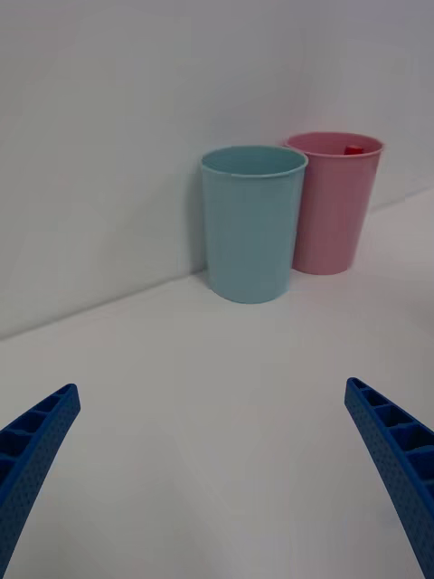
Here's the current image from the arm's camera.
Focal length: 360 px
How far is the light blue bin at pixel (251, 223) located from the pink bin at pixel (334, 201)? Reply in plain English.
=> Around 163 mm, point to point.
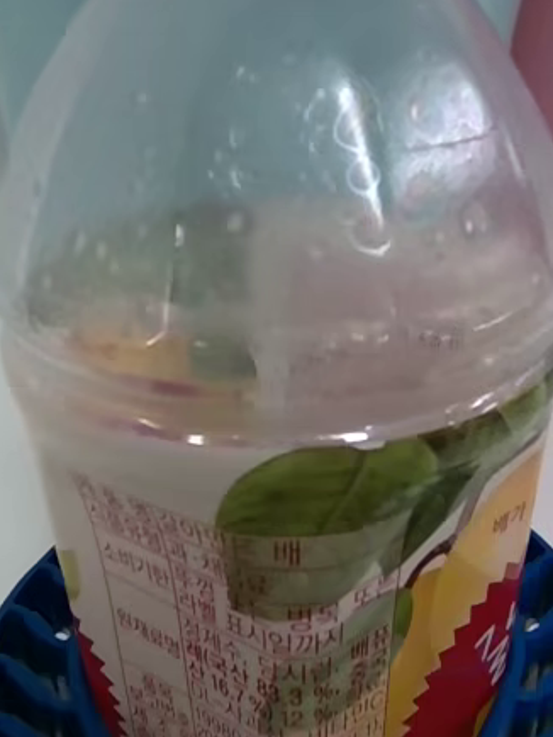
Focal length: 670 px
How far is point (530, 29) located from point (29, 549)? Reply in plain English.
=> Around 234 mm, point to point.
